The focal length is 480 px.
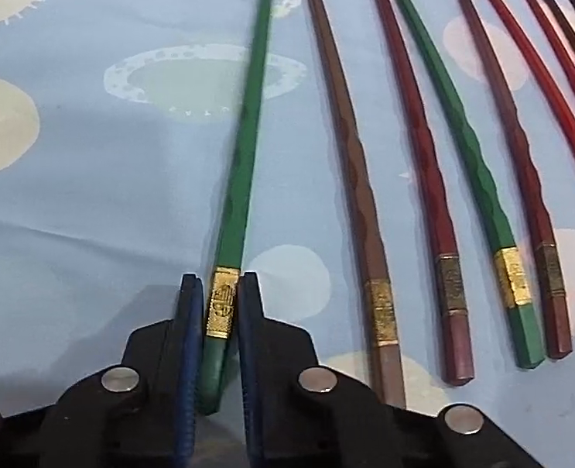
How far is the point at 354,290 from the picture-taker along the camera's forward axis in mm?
139

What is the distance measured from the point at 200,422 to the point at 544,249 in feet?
0.408

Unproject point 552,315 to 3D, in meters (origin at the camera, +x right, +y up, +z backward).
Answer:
(0.089, -0.030, -0.141)

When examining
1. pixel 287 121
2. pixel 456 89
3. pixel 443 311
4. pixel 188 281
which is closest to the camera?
pixel 188 281

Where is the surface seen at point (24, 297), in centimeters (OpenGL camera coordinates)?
(-7.4, -2.0, -12.0)

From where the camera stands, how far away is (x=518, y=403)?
130mm

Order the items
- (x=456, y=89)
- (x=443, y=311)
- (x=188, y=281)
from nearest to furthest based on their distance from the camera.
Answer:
(x=188, y=281) < (x=443, y=311) < (x=456, y=89)

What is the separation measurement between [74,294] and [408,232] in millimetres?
103

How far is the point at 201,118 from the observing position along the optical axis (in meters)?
0.157

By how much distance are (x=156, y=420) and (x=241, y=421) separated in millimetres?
47

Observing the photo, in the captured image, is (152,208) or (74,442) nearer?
(74,442)

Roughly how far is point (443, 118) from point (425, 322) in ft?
0.269

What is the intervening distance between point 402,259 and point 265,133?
0.062 metres

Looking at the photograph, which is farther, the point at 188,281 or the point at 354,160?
the point at 354,160

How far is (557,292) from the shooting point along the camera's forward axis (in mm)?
144

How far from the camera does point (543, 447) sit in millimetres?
124

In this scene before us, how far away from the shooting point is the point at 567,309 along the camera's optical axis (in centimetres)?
14.6

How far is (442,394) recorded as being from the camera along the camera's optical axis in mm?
129

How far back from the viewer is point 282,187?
15.0 centimetres

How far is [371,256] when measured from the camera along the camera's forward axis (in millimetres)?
142

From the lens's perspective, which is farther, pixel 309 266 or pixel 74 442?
pixel 309 266

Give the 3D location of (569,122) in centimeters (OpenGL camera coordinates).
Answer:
(12.8, 4.4, -18.2)

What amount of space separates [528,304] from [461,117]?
0.246ft
